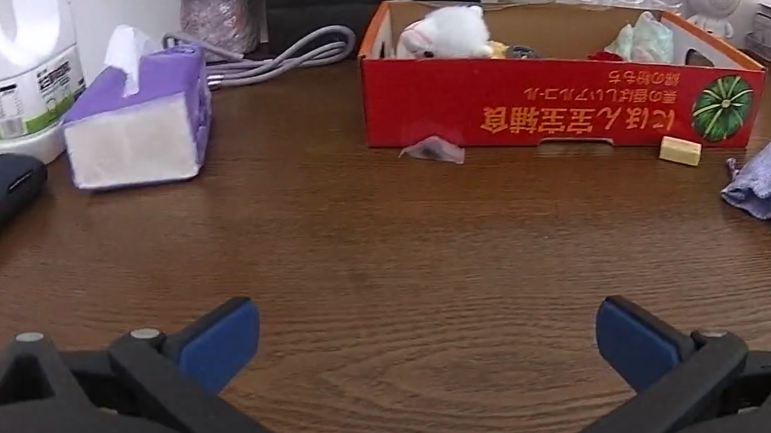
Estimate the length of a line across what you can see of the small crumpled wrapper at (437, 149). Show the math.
Real size ≈ 3.9 cm
Endpoints: (411, 145), (464, 153)
Size in the image = sqrt((464 - 411)^2 + (153 - 145)^2) = 54 px
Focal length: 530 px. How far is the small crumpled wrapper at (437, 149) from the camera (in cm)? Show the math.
Distance = focal length * real size / size in the image = 530 * 3.9 / 54 = 38.3 cm
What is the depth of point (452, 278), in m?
0.268
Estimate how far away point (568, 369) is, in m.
0.211
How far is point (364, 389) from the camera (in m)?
0.205
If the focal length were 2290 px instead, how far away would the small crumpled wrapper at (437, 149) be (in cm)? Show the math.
Distance = focal length * real size / size in the image = 2290 * 3.9 / 54 = 165.4 cm
